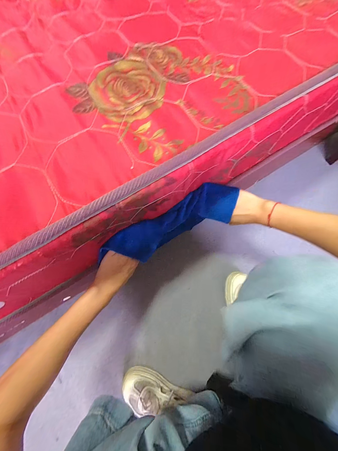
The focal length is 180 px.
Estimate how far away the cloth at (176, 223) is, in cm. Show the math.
Endpoints: (99, 258), (239, 192)
Real span: about 35.1 cm
Span in the image = sqrt((239 - 99)^2 + (258 - 192)^2) = 155 px
Distance = focal length * real span / span in the image = 180 * 35.1 / 155 = 40.8 cm
